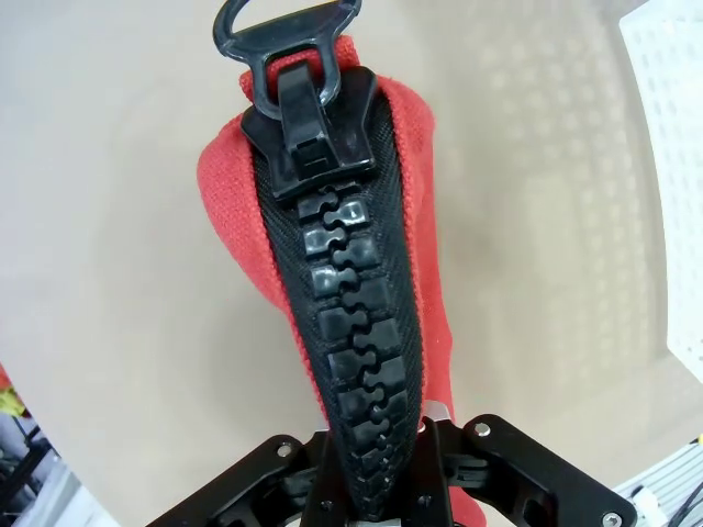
3D dist the chunky black zipper seen at [352, 307] to point [48, 231]: 19.4 cm
d(point [220, 503], point [559, 235]): 17.7 cm
the chunky black zipper seen at [352, 307] depth value: 7.8 cm
depth of point [247, 51]: 8.8 cm
line length point [269, 118] to point [543, 146]: 13.3 cm
